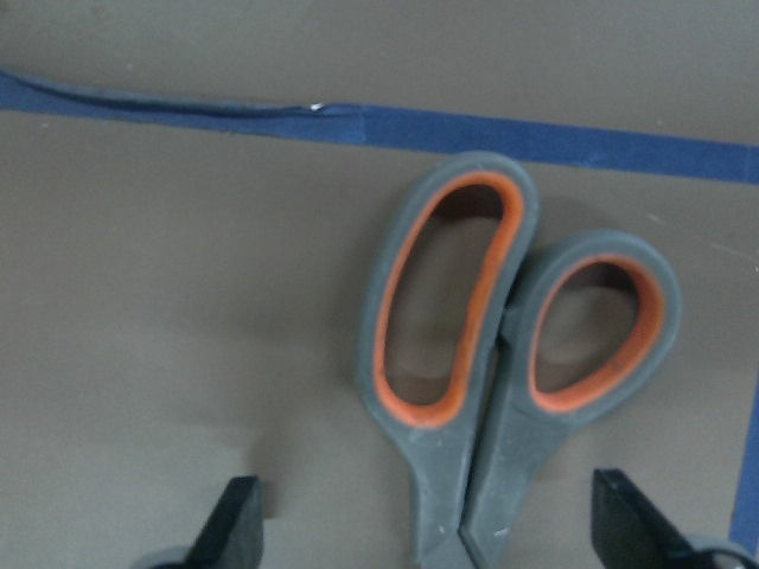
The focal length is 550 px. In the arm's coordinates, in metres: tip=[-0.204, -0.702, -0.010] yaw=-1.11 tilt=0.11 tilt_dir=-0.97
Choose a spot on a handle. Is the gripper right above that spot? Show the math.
Handle: pixel (433, 435)
Where the gripper would land: (422, 484)
Error right in the image ≈ -0.001 m
Error up in the image ≈ 0.023 m
Image right, in the arm's axes = (cos(yaw), sin(yaw)) = (cos(-1.11), sin(-1.11)) = (0.445, -0.896)
Image up, in the arm's axes = (-sin(yaw), cos(yaw)) = (0.896, 0.445)
Move = error right × image right + error up × image up = -0.001 × (0.445, -0.896) + 0.023 × (0.896, 0.445) = (0.020, 0.011) m
New position = tip + move = (-0.204, -0.702) + (0.020, 0.011) = (-0.184, -0.691) m
Length of the move = √(0.020² + 0.011²) = 0.023 m
Lined up (within 0.02 m)? 0.023 ≥ 0.02, so no
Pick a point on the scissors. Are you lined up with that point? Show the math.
Scissors: pixel (476, 445)
Where the gripper would land: (422, 484)
Error right in the image ≈ 0.012 m
Error up in the image ≈ 0.017 m
Image right, in the arm's axes = (cos(yaw), sin(yaw)) = (cos(-1.11), sin(-1.11)) = (0.445, -0.896)
Image up, in the arm's axes = (-sin(yaw), cos(yaw)) = (0.896, 0.445)
Move = error right × image right + error up × image up = 0.012 × (0.445, -0.896) + 0.017 × (0.896, 0.445) = (0.021, -0.003) m
New position = tip + move = (-0.204, -0.702) + (0.021, -0.003) = (-0.183, -0.705) m
Length of the move = √(0.021² + (-0.003)²) = 0.021 m
Lined up (within 0.02 m)? 0.021 ≥ 0.02, so no
